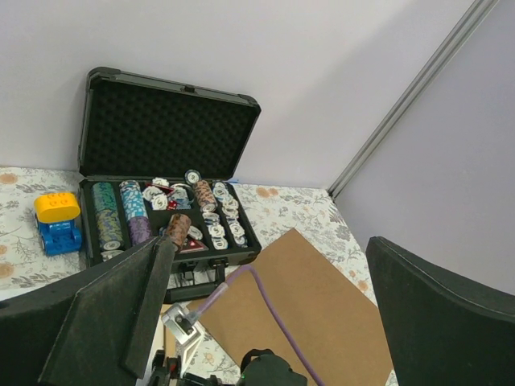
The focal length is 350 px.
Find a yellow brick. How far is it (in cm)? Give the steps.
Pixel: (57, 208)
Opposite edges: (54, 193), (59, 221)
Size in pixels = sqrt((59 - 54)**2 + (221 - 193)**2) = 28 px
Physical size ~ 4.7 cm
Depth = focal length * physical size / size in pixels = 350 * 4.7 / 28 = 58.8 cm
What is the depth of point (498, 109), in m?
0.768
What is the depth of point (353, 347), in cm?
73.4
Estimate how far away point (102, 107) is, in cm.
58.8
